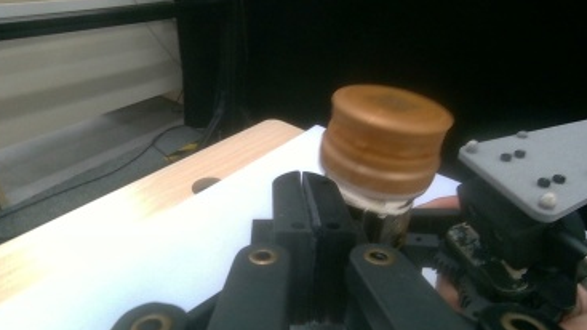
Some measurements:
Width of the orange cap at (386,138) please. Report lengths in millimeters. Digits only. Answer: 39
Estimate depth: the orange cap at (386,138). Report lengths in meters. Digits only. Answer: 0.105
